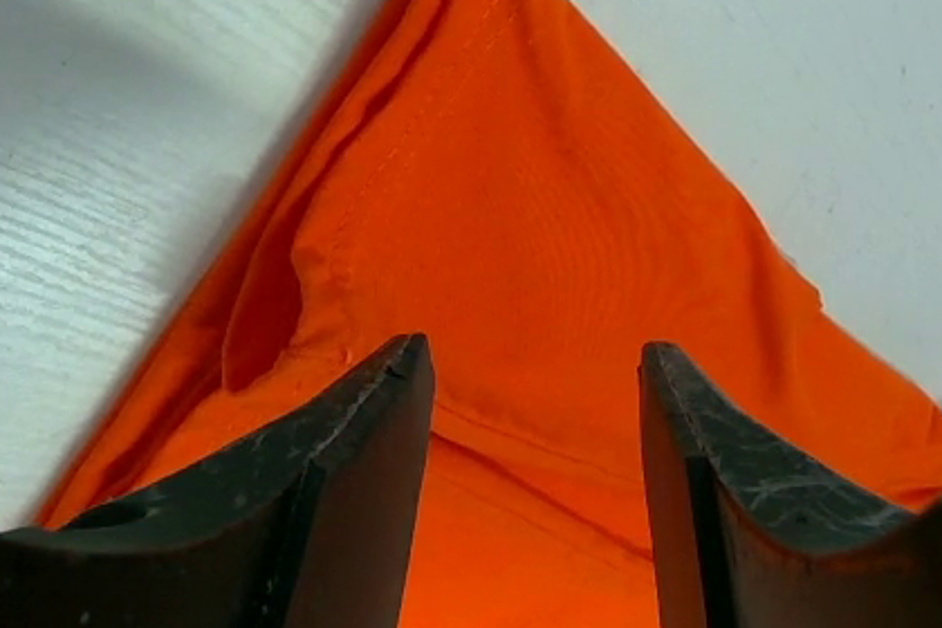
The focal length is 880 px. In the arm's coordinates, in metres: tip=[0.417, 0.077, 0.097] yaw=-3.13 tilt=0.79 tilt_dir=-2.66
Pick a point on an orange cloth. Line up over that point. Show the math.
Orange cloth: at (487, 191)
Going straight down, the gripper lands at: (334, 215)
Gap right in the picture ≈ 0.041 m
Gap up in the picture ≈ -0.008 m (measured in the arm's xy plane; from this camera angle, the point appears above the landing spot)
Picture right, in the arm's axes = (cos(yaw), sin(yaw)) = (cos(-3.13), sin(-3.13)) = (-1.000, -0.012)
Picture up, in the arm's axes = (-sin(yaw), cos(yaw)) = (0.012, -1.000)
Move = gap right × picture right + gap up × picture up = 0.041 × (-1.000, -0.012) + (-0.008) × (0.012, -1.000) = (-0.041, 0.008) m
Target = tip + move = (0.417, 0.077) + (-0.041, 0.008) = (0.376, 0.085) m
Distance to move = √((-0.041)² + 0.008²) = 0.042 m
Already lined up (within 0.02 m)? 0.042 ≥ 0.02, so no
